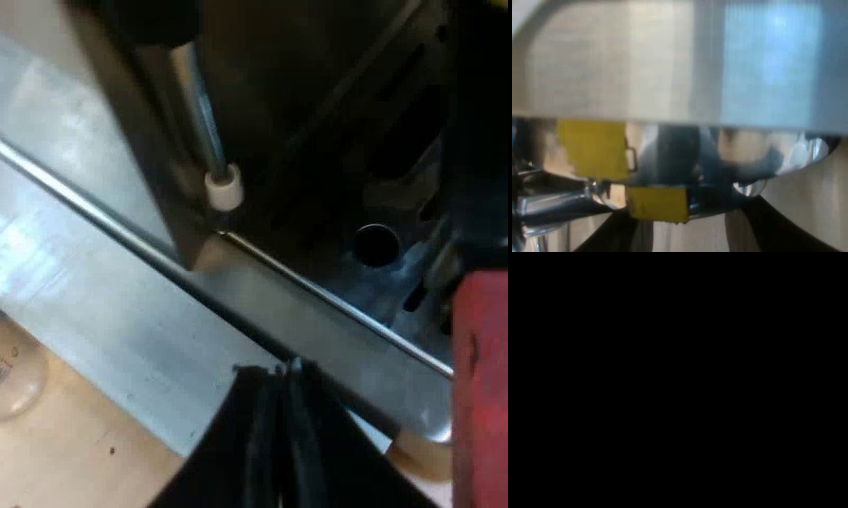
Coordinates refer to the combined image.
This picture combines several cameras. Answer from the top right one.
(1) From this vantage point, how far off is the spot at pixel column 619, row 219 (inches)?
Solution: 3.3 inches.
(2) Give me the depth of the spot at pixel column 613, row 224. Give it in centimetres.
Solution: 8.2 centimetres.
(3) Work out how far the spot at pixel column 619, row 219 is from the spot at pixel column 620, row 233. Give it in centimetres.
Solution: 0.5 centimetres.
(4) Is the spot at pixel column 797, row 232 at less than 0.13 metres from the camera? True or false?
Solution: True.
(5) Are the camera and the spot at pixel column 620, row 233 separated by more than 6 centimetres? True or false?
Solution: True.
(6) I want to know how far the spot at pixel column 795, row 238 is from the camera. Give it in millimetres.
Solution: 72 millimetres.
